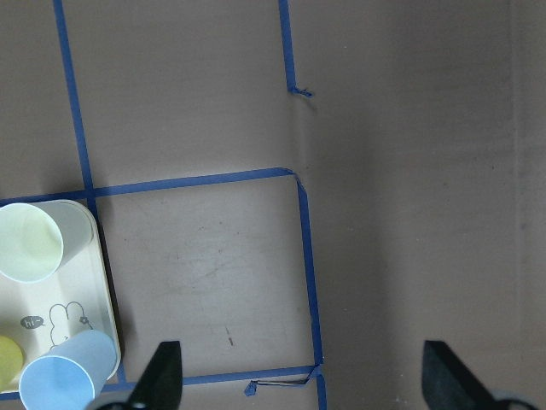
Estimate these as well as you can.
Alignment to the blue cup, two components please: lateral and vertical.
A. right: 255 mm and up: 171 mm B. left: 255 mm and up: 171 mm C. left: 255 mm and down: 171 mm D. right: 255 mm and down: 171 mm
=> C
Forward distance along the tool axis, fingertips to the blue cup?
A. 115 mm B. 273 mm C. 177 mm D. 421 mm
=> B
